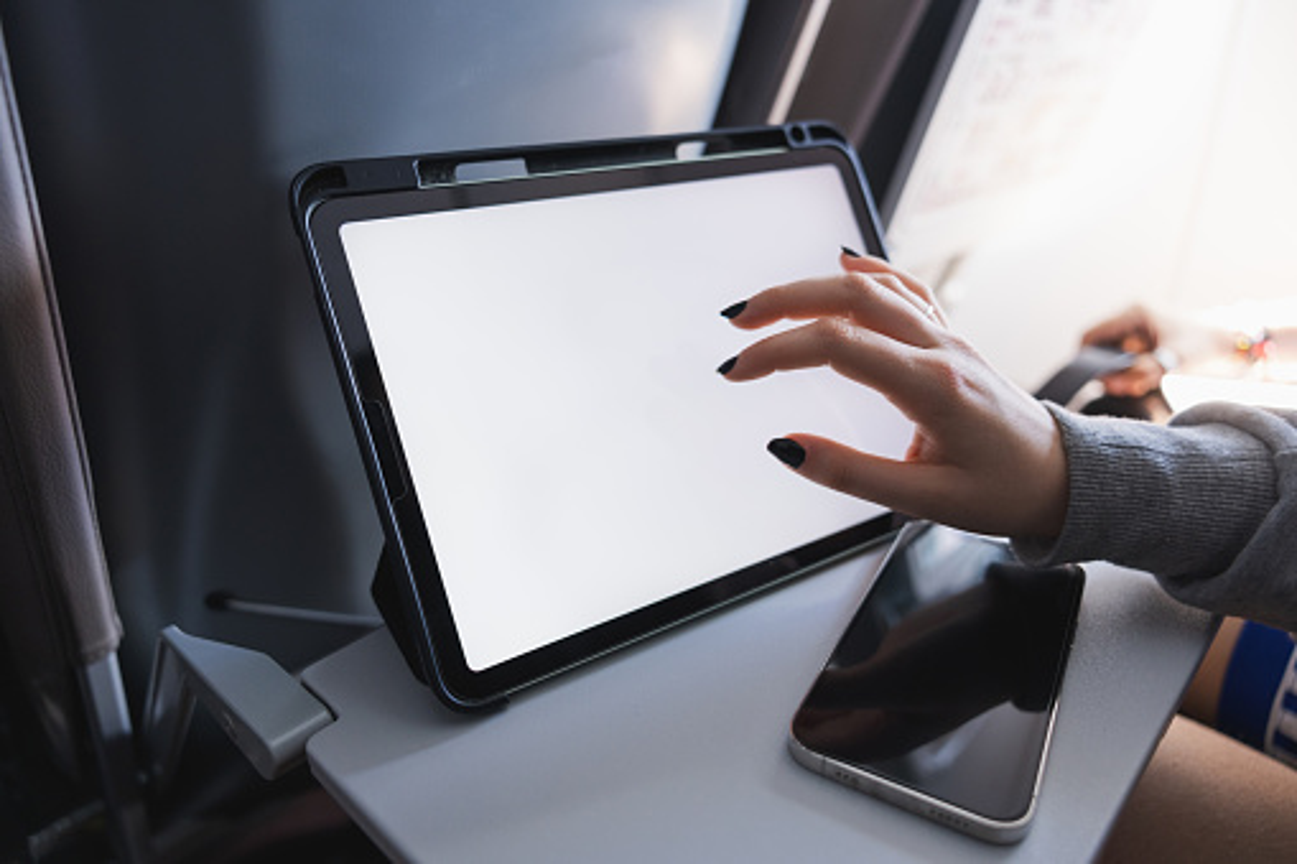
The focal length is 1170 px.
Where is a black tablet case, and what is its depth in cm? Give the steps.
Pixel: (531, 164)
Opposite edges: (373, 592), (628, 138)
Size in pixels = √((628 - 373)² + (592 - 138)²) = 521 px
Physical size ≈ 16.3 cm
Depth = focal length · physical size / size in pixels = 1170 · 16.3 / 521 = 36.6 cm
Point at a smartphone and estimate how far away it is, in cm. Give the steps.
Pixel: (946, 684)
Opposite edges: (900, 806), (1002, 541)
Size in pixels = √((1002 - 900)² + (806 - 541)²) = 284 px
Physical size ≈ 9.0 cm
Depth = focal length · physical size / size in pixels = 1170 · 9.0 / 284 = 37.1 cm
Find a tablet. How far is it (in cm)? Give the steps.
Pixel: (584, 386)
Opposite edges: (447, 702), (691, 136)
Size in pixels = √((691 - 447)² + (702 - 136)²) = 616 px
Physical size ≈ 20.3 cm
Depth = focal length · physical size / size in pixels = 1170 · 20.3 / 616 = 38.6 cm
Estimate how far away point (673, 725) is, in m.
0.36
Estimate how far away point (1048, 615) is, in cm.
40.8
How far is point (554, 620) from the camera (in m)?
0.37
